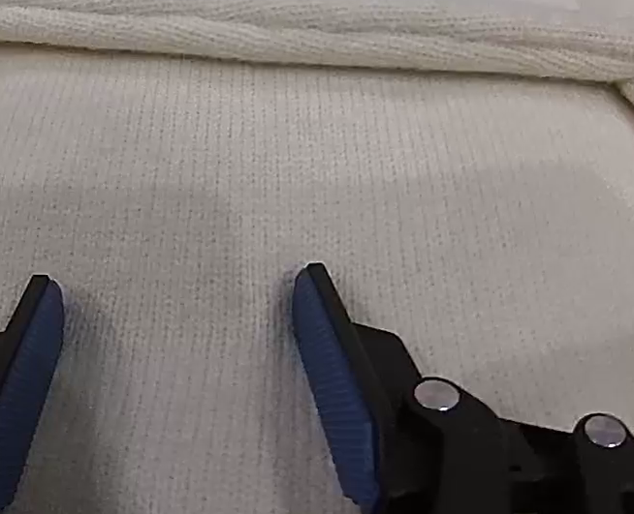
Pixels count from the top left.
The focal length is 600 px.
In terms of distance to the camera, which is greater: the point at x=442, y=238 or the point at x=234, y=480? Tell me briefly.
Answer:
The point at x=442, y=238, I'd say.
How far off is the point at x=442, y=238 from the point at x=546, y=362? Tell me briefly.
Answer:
About 3.3 centimetres, straight-line.
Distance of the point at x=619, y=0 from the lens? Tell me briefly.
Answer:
15.6 centimetres from the camera.
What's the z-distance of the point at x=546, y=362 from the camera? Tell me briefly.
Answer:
Looks like 10.7 centimetres.
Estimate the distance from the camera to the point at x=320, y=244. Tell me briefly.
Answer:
Roughly 11.7 centimetres.
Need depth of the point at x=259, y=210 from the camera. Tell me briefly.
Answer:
Roughly 11.9 centimetres.
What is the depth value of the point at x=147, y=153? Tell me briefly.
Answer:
It's roughly 12.4 centimetres from the lens.
